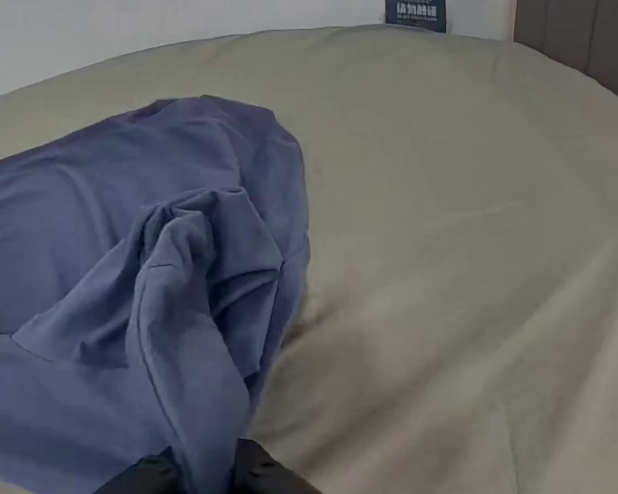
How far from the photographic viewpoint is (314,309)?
0.23m

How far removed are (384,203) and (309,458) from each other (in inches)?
7.92

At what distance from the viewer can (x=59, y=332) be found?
17.9 cm

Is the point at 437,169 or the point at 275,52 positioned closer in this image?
the point at 437,169

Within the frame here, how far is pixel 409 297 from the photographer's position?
233mm

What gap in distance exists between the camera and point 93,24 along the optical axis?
29.90 inches

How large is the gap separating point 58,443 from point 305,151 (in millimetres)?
315

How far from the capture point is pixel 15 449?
13.5 centimetres

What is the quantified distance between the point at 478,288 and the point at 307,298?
11.9 cm

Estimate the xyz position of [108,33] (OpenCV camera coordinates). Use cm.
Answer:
(-50.3, -60.7, 78.9)

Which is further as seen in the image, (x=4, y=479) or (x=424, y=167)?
(x=424, y=167)

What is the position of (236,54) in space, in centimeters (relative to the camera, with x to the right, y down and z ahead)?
(-12.0, -37.3, 63.5)

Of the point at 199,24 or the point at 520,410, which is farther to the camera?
the point at 199,24

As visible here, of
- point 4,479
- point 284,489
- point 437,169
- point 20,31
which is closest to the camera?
point 284,489

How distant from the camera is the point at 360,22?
0.88 metres

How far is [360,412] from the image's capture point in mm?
181

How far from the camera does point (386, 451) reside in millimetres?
165

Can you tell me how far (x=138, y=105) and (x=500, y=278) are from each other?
49.2 cm

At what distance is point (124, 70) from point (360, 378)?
0.77 meters

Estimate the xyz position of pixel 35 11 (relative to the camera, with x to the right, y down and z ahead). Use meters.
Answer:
(-0.701, -0.699, 0.683)

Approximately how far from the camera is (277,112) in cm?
41.6

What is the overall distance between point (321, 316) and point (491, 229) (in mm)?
161

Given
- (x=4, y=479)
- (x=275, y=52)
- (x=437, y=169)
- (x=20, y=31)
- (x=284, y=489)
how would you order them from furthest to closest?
(x=20, y=31) → (x=275, y=52) → (x=437, y=169) → (x=4, y=479) → (x=284, y=489)
